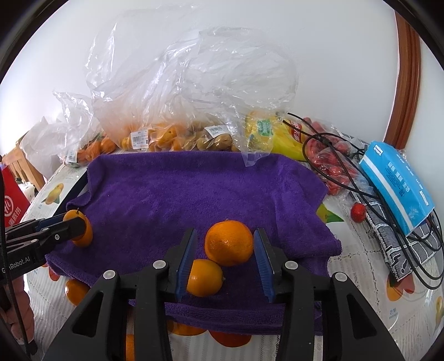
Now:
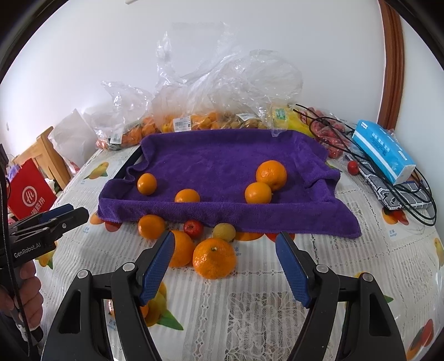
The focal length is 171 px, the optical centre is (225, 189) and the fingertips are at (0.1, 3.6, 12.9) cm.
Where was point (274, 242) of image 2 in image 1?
[220, 343]
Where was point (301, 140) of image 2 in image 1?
[288, 173]
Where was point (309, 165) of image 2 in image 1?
[296, 225]
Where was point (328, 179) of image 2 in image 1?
[320, 257]
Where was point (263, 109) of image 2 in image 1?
[233, 126]
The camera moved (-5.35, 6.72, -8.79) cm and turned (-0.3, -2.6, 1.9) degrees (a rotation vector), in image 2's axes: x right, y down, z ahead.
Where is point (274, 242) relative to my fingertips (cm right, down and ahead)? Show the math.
Same point in image 1: (220, 343)
Lens distortion: too large to triangulate
Estimated depth ≈ 18.9 cm
Right of the camera ≈ 5.8 cm
Down from the camera ≈ 6.3 cm
Offset = (right, down, depth) - fingertips = (5.8, 6.3, 18.9) - (0.1, 3.6, 12.9) = (5.7, 2.7, 6.0) cm
Between the fingers? no
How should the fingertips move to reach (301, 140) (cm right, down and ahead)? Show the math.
Same point in image 1: (288, 173)
Lens distortion: too large to triangulate
Estimated depth ≈ 28.7 cm
Right of the camera ≈ 14.2 cm
Down from the camera ≈ -9.1 cm
Offset = (right, down, depth) - fingertips = (14.2, -9.1, 28.7) - (0.1, 3.6, 12.9) = (14.1, -12.7, 15.8) cm
Between the fingers? no
